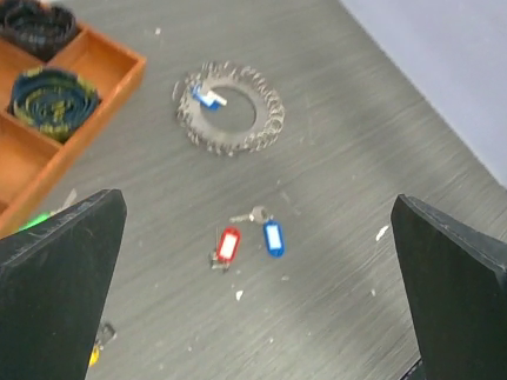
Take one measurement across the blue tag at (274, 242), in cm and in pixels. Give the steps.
Actual span ≈ 4.9 cm
Endpoints: (270, 220), (278, 257)
Apparent span = sqrt((278 - 270)^2 + (257 - 220)^2) = 38 px
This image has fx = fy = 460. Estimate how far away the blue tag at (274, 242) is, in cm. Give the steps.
Distance from the camera = focal length * actual span / apparent span = 460 * 4.9 / 38 = 59.3 cm
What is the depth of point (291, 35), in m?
0.83
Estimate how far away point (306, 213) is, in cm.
64.1
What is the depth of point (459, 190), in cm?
76.5
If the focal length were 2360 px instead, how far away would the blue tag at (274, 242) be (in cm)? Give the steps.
Distance from the camera = focal length * actual span / apparent span = 2360 * 4.9 / 38 = 304.3 cm
